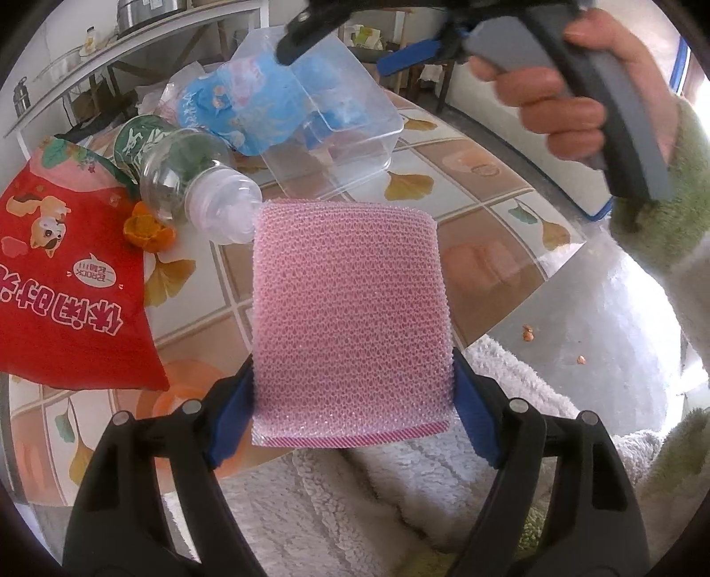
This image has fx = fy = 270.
what depth is the table at pixel (483, 177) at
Give it in cm. Round it. Digits only.
Answer: 22
Point (212, 171) — depth (cm)? Round it. Digits only.
Answer: 12
Roughly how far is the table at pixel (483, 177) from point (322, 183) in the actual scene (cm)? Round it. Digits only.
Answer: 15
How far does point (388, 243) lie from the point of view of this shot (cm)? Round it. Digits only.
Answer: 10
how far away is point (396, 376) from the camera in this shot
Give it in cm. Round it. Digits only.
Answer: 9
distance camera point (167, 284)
Give it in cm. Round it. Digits only.
Answer: 14
how far away is point (276, 77) from the camera in this shot
Give it in cm. Round it. Digits only.
Answer: 15
Estimate the real-world distance between point (167, 284) and point (388, 243). Give it in cm. Round it. Digits only.
Answer: 14
